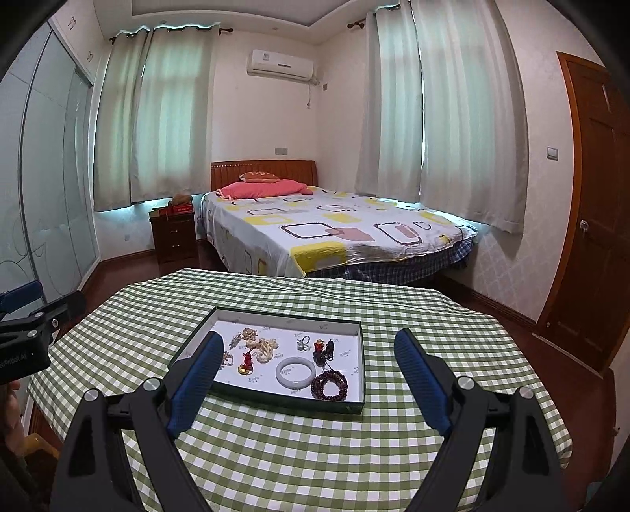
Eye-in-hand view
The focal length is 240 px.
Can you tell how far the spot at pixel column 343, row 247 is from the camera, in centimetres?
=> 85.9
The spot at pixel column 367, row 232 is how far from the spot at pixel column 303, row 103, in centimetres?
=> 250.8
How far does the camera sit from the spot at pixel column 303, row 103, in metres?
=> 2.587
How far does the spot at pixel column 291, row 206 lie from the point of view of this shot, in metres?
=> 1.673
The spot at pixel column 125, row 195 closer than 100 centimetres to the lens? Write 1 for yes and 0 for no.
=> 0
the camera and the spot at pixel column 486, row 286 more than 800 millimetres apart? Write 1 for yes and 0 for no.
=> 1
